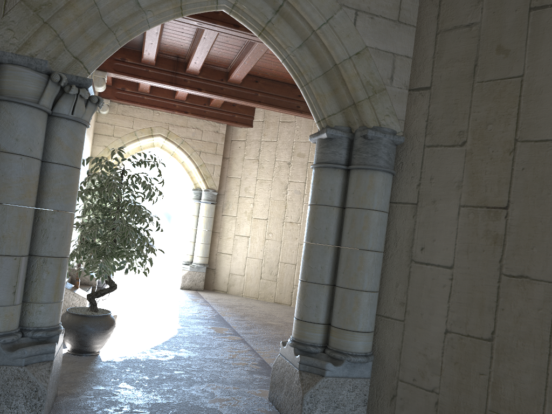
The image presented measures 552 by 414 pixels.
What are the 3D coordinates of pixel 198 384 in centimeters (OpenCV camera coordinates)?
(-53, 106, 327)

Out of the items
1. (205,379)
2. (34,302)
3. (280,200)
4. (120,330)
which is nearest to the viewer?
(34,302)

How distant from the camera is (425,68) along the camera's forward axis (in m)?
2.82

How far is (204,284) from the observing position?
325 inches

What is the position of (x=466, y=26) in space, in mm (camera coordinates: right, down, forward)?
(1065, -1132, 2668)

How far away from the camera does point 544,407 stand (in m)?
2.22

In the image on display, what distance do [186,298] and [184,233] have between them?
3051 mm

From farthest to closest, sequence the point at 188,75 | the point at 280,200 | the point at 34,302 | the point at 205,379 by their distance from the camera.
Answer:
the point at 280,200, the point at 188,75, the point at 205,379, the point at 34,302

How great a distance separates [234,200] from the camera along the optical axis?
8.42m

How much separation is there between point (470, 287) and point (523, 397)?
22.4 inches

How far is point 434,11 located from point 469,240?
4.51 feet

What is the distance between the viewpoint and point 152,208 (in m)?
9.82

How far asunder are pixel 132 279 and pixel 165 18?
22.0 feet

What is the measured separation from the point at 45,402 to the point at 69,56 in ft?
5.52

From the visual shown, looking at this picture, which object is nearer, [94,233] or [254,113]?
[94,233]

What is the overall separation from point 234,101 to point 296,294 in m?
3.17

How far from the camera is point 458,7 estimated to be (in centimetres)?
271

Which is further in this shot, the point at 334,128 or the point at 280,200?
the point at 280,200

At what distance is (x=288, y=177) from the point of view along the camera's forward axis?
798 centimetres

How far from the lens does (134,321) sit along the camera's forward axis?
5080 mm

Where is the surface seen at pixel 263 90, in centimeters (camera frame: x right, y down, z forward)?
(-18, -200, 687)

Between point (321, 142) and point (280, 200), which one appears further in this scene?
point (280, 200)

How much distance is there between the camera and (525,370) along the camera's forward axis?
229 centimetres
